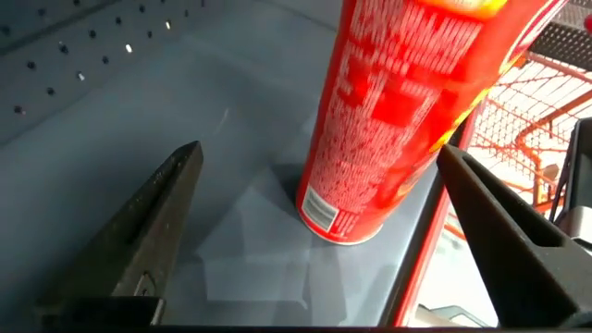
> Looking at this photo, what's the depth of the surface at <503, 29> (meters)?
0.080 meters
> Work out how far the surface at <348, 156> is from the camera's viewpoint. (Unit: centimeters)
13.7 centimeters
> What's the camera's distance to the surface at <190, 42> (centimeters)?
29.8 centimeters
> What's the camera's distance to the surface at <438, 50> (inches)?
3.5 inches
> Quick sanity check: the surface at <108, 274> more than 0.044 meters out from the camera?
Yep
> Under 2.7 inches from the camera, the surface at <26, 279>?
Nope
